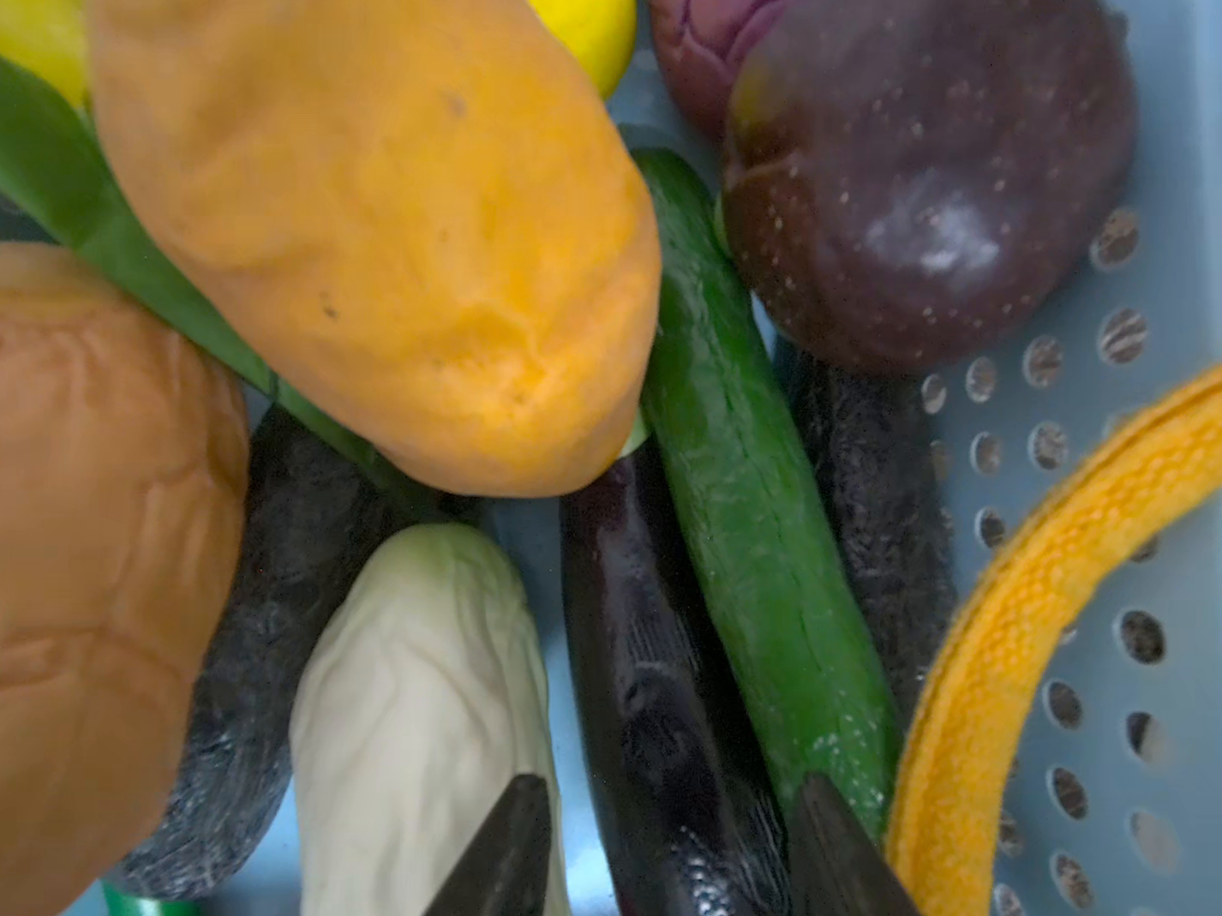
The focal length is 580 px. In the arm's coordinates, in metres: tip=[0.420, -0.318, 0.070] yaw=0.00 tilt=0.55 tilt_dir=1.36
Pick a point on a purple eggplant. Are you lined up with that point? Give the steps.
Purple eggplant: pixel (655, 680)
Going straight down, the gripper lands at: (658, 800)
Error right in the image ~ 0.000 m
Error up in the image ~ 0.018 m
Image right, in the arm's axes = (cos(yaw), sin(yaw)) = (cos(0.00), sin(0.00)) = (1.000, 0.000)
Image up, in the arm's axes = (-sin(yaw), cos(yaw)) = (0.000, 1.000)
Move = error right * image right + error up * image up = 0.000 * (1.000, 0.000) + 0.018 * (0.000, 1.000) = (0.000, 0.018) m
Goal = tip + move = (0.420, -0.318) + (0.000, 0.018) = (0.420, -0.300) m
Distance to move = sqrt(0.000**2 + 0.018**2) = 0.018 m
Lined up (within 0.02 m)? 0.018 < 0.02, so yes
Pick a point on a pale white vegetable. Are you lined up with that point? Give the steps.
Pale white vegetable: pixel (420, 709)
Going straight down, the gripper lands at: (658, 800)
Error right in the image ~ -0.038 m
Error up in the image ~ 0.018 m
Image right, in the arm's axes = (cos(yaw), sin(yaw)) = (cos(0.00), sin(0.00)) = (1.000, 0.000)
Image up, in the arm's axes = (-sin(yaw), cos(yaw)) = (0.000, 1.000)
Move = error right * image right + error up * image up = -0.038 * (1.000, 0.000) + 0.018 * (0.000, 1.000) = (-0.038, 0.018) m
Goal = tip + move = (0.420, -0.318) + (-0.038, 0.018) = (0.382, -0.300) m
Distance to move = sqrt((-0.038)**2 + 0.018**2) = 0.042 m
Lined up (within 0.02 m)? 0.042 >= 0.02, so no
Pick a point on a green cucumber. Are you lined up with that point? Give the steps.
Green cucumber: pixel (751, 521)
Going straight down, the gripper lands at: (658, 800)
Error right in the image ~ 0.018 m
Error up in the image ~ 0.045 m
Image right, in the arm's axes = (cos(yaw), sin(yaw)) = (cos(0.00), sin(0.00)) = (1.000, 0.000)
Image up, in the arm's axes = (-sin(yaw), cos(yaw)) = (0.000, 1.000)
Move = error right * image right + error up * image up = 0.018 * (1.000, 0.000) + 0.045 * (0.000, 1.000) = (0.018, 0.045) m
Goal = tip + move = (0.420, -0.318) + (0.018, 0.045) = (0.438, -0.273) m
Distance to move = sqrt(0.018**2 + 0.045**2) = 0.048 m
Lined up (within 0.02 m)? 0.048 >= 0.02, so no
